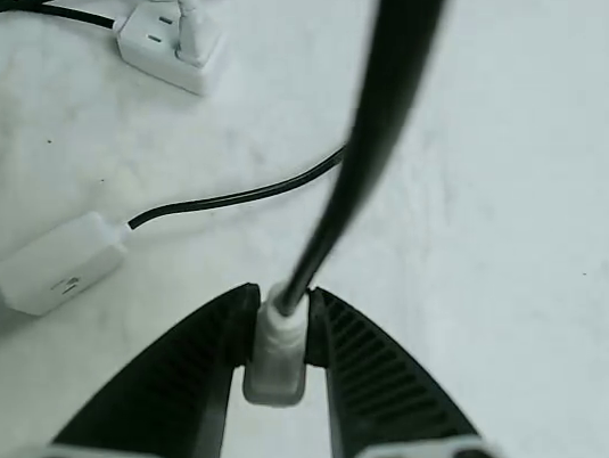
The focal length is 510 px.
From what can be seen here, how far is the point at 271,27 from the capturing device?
273 millimetres

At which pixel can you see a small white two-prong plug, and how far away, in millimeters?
(276, 356), 124 millimeters

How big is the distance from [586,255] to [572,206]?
25 millimetres

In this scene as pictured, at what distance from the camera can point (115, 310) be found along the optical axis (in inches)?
8.78

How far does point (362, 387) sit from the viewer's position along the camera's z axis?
9.7cm

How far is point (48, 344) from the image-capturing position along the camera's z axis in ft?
0.710

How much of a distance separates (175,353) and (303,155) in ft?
0.532

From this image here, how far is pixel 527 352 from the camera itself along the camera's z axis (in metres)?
0.233

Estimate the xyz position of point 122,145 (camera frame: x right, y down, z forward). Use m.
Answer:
(-0.087, -0.040, 0.246)

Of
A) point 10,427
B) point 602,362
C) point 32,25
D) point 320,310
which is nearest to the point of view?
point 320,310

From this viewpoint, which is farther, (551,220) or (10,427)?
(551,220)

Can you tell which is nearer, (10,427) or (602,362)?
(10,427)

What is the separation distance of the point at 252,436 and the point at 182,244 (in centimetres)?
8.9

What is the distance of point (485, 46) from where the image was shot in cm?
28.1

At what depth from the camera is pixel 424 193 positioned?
9.93 inches

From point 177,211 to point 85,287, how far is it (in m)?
0.051

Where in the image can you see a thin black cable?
[237,196]

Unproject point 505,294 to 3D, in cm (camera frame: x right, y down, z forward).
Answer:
(9.4, 3.1, 24.0)

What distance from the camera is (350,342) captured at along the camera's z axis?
11.2cm
